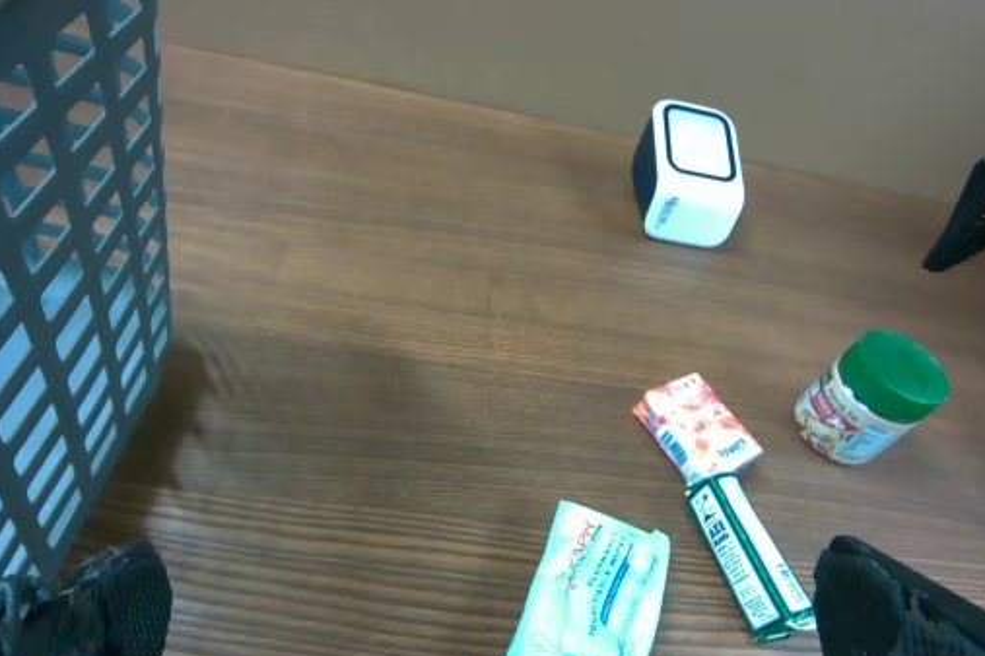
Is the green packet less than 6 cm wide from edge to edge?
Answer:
yep
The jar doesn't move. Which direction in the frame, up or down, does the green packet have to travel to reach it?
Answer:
up
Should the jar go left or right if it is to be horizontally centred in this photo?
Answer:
left
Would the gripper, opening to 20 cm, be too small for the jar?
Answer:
nope
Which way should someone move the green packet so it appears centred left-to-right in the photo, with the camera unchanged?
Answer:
left
